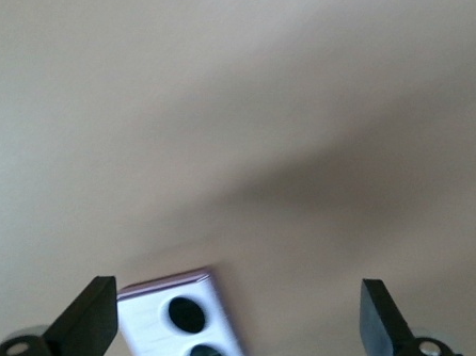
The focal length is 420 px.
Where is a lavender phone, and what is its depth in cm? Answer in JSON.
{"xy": [185, 326], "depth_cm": 28.4}
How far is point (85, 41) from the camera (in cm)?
25.2
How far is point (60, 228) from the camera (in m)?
0.292
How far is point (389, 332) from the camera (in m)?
0.114
